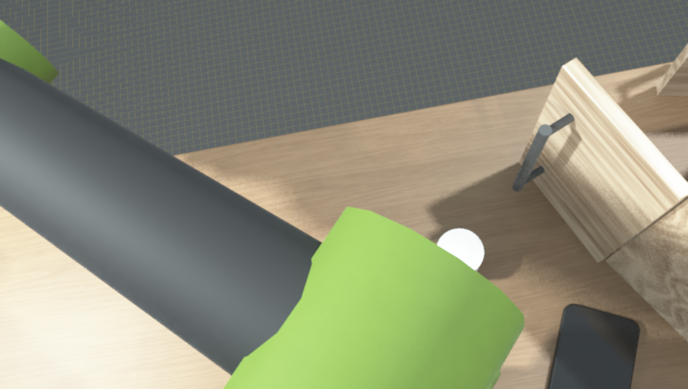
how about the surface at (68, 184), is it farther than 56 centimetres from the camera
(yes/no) no
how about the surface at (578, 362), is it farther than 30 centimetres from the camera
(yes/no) yes
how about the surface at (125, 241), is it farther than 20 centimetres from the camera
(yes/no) yes
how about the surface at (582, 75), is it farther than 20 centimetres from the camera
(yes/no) yes
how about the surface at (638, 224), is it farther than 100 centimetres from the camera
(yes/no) no
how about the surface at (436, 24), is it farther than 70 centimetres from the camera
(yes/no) yes
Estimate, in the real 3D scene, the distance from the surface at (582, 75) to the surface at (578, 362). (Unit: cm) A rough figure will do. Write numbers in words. thirty centimetres
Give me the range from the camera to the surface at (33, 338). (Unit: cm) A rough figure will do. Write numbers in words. seventy centimetres
